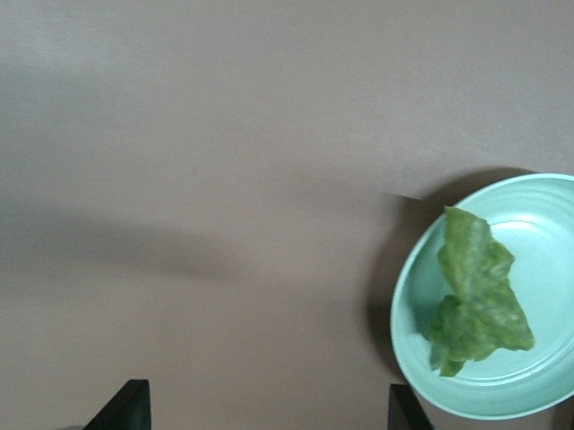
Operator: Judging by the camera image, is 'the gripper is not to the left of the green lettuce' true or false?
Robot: false
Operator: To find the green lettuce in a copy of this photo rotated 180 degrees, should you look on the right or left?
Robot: left
